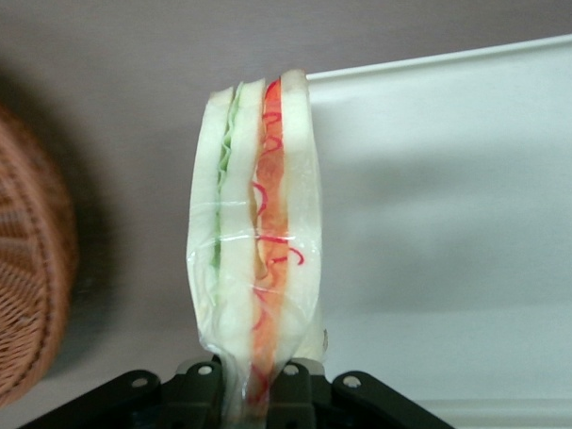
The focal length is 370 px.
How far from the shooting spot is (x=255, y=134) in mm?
157

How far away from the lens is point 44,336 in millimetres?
242

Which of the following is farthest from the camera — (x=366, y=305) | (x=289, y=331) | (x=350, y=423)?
(x=366, y=305)

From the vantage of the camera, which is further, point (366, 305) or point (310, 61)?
point (366, 305)

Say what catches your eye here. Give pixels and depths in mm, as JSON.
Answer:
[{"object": "sandwich", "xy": [256, 248], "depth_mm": 135}, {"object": "tray", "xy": [454, 228], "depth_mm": 244}]

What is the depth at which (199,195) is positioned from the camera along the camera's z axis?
0.148 m

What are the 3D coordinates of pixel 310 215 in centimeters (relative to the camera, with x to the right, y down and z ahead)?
(0.9, 0.0, 13.9)

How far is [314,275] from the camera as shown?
0.133m

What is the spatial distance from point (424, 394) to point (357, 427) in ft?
0.703

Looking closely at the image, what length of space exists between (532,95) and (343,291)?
0.172 meters

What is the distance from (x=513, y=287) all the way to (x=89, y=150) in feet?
1.032

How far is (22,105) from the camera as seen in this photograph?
0.261 m

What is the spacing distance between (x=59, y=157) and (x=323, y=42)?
0.204 metres

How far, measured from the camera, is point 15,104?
262mm

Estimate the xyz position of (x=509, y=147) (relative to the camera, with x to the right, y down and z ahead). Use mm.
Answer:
(139, -42, 227)

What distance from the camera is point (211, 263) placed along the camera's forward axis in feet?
0.444

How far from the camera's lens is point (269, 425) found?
0.084 m

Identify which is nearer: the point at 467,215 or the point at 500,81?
the point at 500,81
